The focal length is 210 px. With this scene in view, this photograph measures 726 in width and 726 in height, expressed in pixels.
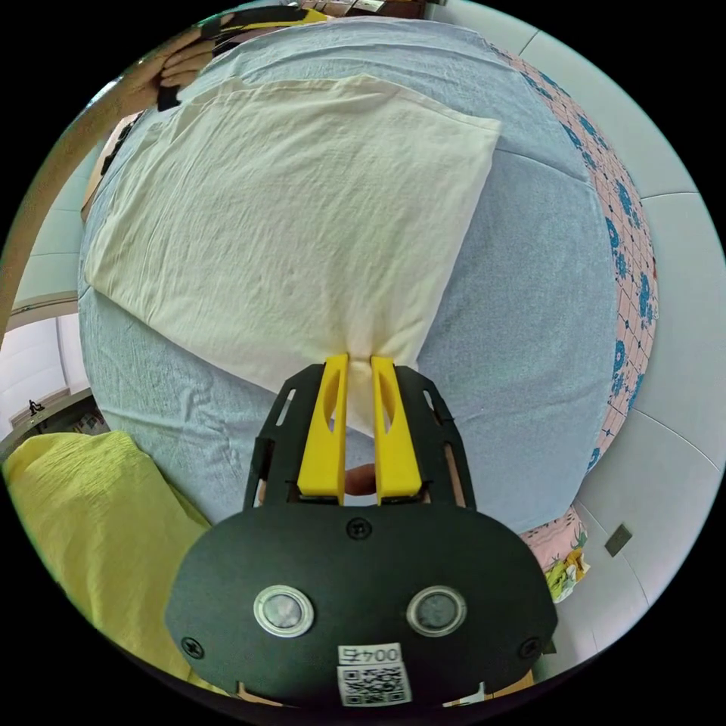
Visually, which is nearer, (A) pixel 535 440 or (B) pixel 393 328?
(B) pixel 393 328

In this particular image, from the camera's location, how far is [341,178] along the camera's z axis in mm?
162

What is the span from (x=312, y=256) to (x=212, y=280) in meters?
0.13

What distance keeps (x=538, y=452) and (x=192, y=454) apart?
55.6 centimetres

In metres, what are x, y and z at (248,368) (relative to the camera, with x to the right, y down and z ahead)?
(-0.131, 0.001, 0.224)

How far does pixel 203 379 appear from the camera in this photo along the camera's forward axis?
23.3 centimetres

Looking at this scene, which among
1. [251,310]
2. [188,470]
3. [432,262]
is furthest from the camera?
[188,470]

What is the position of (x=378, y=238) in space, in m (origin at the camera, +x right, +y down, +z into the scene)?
(0.016, -0.120, 0.176)

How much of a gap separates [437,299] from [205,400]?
0.31 metres

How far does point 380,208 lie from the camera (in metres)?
0.17

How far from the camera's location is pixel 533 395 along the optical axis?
0.22 metres

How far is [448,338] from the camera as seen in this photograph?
206 mm

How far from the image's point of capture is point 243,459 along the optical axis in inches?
10.27

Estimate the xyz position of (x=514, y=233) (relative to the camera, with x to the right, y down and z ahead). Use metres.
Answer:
(0.171, -0.150, 0.171)

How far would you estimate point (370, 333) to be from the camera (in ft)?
0.65

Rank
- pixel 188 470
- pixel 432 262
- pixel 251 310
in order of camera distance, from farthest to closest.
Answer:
pixel 188 470 → pixel 251 310 → pixel 432 262

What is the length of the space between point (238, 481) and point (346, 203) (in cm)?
40.1

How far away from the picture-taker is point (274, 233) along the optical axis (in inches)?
7.20

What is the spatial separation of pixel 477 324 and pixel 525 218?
150 millimetres

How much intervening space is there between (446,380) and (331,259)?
0.17 m

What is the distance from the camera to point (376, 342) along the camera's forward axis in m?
0.20

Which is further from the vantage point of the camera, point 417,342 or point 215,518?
point 215,518

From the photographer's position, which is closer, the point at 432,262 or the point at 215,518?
the point at 432,262
